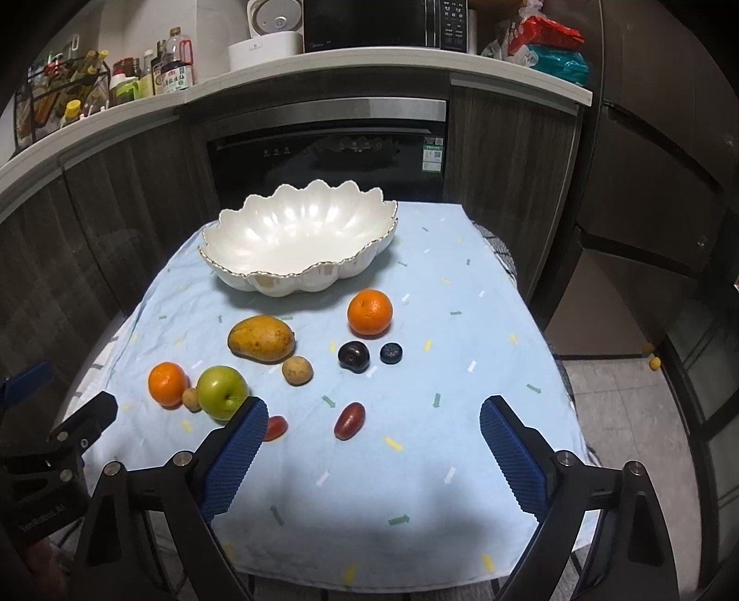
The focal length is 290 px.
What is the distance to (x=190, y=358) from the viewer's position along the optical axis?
27.0cm

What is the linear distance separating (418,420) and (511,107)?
2.080 ft

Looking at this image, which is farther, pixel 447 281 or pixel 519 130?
pixel 519 130

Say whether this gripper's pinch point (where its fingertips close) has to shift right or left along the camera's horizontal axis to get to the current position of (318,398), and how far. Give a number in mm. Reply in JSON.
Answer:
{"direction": "left", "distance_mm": 50}

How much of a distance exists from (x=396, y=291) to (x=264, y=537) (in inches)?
11.58

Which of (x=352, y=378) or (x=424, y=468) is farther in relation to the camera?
(x=352, y=378)

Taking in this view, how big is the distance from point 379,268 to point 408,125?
0.372 meters

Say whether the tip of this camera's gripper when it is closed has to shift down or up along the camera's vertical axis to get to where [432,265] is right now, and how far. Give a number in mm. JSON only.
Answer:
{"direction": "up", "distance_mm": 109}

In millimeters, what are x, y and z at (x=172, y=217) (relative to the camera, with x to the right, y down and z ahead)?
(-486, -243, 531)

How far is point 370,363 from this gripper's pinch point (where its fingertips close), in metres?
0.140

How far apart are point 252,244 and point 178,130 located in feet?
1.461

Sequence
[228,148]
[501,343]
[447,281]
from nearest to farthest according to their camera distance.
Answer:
1. [501,343]
2. [447,281]
3. [228,148]

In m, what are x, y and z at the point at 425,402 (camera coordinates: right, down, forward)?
(0.045, 0.073, 0.236)

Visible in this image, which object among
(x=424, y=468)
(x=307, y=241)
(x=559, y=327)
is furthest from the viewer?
(x=559, y=327)

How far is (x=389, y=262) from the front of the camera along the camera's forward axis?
0.391 metres

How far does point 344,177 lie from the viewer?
1.996 feet

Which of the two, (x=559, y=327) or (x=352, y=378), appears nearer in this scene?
(x=352, y=378)

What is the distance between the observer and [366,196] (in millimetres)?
435

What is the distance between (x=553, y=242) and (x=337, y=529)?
0.806m

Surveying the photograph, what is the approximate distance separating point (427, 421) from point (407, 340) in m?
0.092

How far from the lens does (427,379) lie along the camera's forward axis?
0.253 metres

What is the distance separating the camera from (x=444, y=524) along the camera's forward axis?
0.159m

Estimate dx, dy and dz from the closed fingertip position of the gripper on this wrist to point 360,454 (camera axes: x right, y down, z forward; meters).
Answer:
(-0.011, 0.069, 0.075)

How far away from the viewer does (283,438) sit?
212mm

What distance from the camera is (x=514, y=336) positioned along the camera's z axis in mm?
282

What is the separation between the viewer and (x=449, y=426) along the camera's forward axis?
0.715 feet

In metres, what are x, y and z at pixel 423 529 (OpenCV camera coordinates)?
(0.035, 0.148, 0.158)
